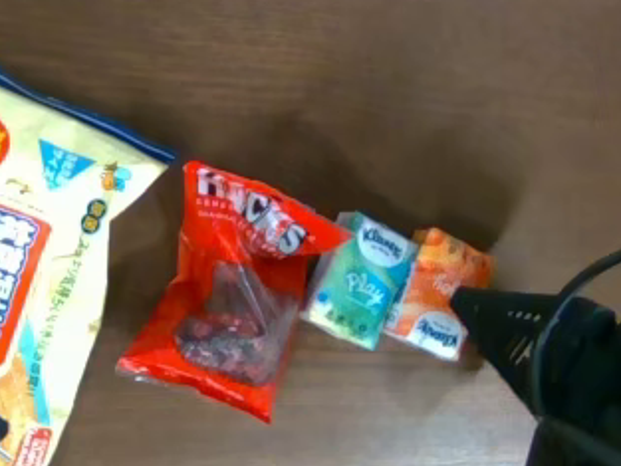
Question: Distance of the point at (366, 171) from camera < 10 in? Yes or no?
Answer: No

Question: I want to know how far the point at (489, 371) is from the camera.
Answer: 485 mm

